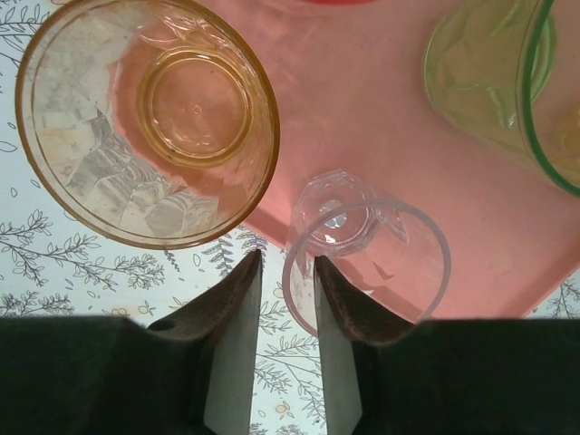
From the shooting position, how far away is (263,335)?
0.231m

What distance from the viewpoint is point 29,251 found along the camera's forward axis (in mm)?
198

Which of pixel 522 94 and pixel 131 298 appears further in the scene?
pixel 131 298

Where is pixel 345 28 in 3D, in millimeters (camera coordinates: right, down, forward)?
(25, -87, 165)

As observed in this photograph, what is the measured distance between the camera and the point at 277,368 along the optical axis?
9.53 inches

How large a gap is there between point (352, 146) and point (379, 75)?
0.119 feet

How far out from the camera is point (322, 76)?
172 mm

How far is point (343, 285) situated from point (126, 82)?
0.443 ft

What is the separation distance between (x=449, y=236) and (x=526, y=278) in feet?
0.212

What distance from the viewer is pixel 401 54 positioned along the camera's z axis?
6.71 inches

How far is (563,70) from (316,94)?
12.6 cm

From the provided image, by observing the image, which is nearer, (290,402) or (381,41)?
(381,41)

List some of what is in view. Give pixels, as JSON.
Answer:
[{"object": "clear glass", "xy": [337, 217]}, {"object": "orange glass", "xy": [149, 118]}]

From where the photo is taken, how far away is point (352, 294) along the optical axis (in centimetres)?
9.8

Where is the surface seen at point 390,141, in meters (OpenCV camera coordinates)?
(0.051, -0.039, 0.186)

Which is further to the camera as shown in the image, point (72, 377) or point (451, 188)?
point (451, 188)

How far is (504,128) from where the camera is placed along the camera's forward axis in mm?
107

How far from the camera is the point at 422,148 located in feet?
0.619
